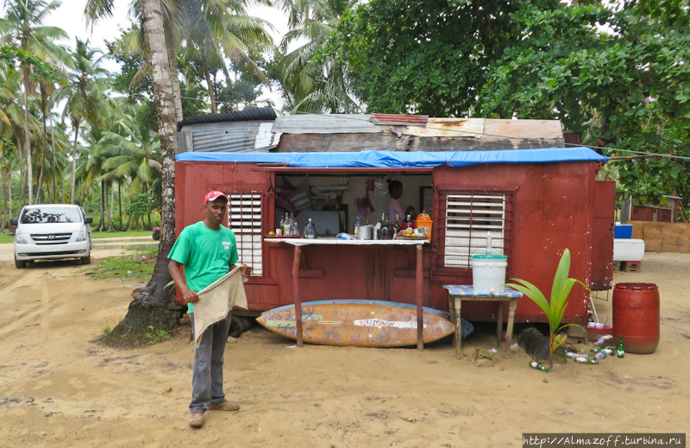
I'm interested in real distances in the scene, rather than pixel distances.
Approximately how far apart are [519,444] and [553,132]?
434 cm

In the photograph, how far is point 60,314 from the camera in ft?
25.1

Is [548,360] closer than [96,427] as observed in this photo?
No

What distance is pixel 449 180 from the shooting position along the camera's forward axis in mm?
5758

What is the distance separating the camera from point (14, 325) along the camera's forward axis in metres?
6.99

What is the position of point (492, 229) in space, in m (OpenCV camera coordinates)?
(1.92, 0.07, 5.72)

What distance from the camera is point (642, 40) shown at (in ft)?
25.5

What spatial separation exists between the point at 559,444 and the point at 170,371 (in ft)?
13.0

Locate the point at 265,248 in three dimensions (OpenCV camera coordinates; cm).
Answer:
(-112, 34, 623)

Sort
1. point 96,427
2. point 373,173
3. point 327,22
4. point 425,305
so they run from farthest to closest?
1. point 327,22
2. point 373,173
3. point 425,305
4. point 96,427

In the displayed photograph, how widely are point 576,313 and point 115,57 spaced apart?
18.4 meters

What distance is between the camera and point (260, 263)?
6230 mm

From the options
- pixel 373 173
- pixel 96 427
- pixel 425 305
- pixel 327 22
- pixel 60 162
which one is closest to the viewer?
pixel 96 427

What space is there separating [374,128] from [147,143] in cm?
2744

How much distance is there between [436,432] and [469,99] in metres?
9.05

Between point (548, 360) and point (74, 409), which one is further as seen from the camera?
point (548, 360)

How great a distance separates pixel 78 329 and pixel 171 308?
1.58m

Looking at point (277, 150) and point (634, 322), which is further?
point (277, 150)

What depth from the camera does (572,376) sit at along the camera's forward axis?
185 inches

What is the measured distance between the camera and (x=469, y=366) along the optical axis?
5051 millimetres

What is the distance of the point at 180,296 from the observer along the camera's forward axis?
6.41 metres

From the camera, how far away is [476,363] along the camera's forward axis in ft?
16.7

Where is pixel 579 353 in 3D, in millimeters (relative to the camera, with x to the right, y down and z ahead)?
(2864, 1582, 5402)
